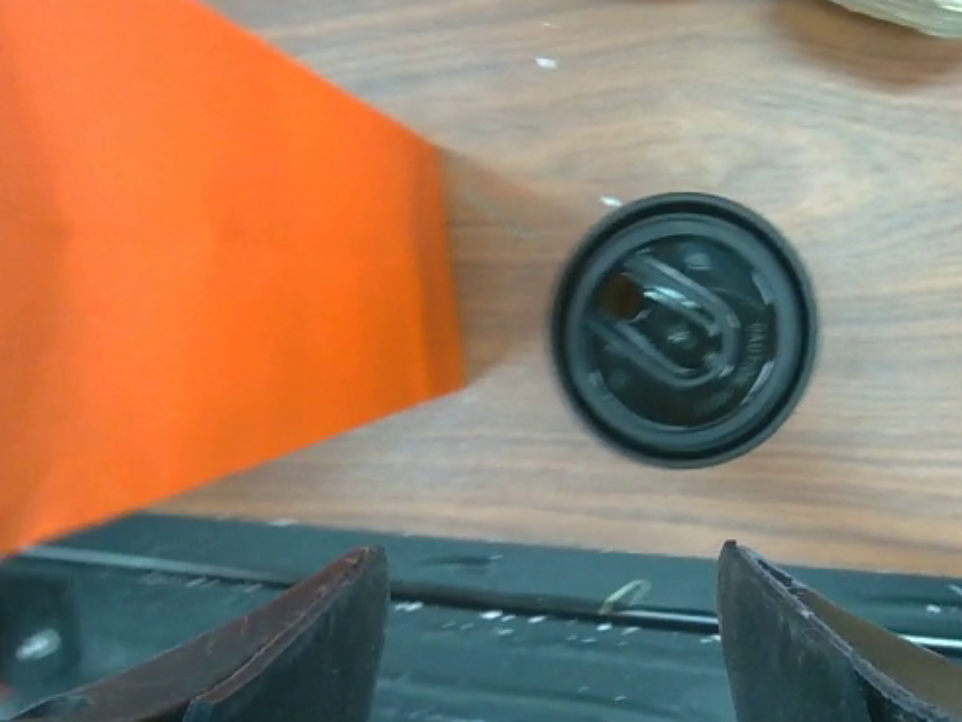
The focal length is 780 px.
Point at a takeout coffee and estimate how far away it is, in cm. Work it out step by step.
Position in the image: (684, 356)
Endpoints: (684, 193), (684, 465)
Span in the image = 465 - 193 = 272 px
Physical span ≈ 8.7 cm
Depth = focal length * physical span / span in the image = 780 * 8.7 / 272 = 24.9 cm
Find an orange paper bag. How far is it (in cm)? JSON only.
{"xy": [189, 244], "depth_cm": 16.8}
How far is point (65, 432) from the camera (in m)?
0.133
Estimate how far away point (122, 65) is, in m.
0.149
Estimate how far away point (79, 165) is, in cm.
13.8
